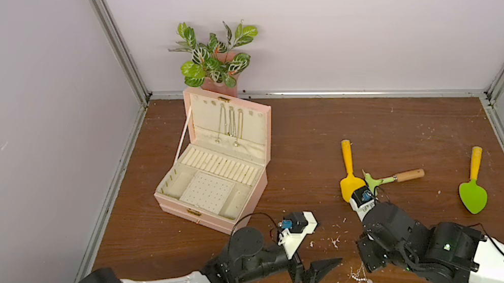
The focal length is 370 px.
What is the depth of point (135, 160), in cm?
109.5
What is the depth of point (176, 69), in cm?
87.1
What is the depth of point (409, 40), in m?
1.117
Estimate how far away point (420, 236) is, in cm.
57.1
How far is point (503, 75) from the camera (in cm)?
118.0
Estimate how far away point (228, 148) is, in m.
0.995
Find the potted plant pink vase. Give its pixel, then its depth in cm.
(214, 66), 90.6 cm
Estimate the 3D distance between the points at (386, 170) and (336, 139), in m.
0.172
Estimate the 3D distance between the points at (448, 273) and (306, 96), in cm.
80.8
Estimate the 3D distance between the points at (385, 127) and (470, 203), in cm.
32.7
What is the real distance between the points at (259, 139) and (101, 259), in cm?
48.4
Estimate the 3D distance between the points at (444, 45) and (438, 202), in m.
0.472
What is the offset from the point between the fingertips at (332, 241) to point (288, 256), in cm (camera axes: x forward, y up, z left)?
-5.9, -1.1, 8.9
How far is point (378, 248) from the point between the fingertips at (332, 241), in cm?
12.8
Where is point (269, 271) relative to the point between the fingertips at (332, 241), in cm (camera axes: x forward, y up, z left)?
-7.1, -3.4, 12.6
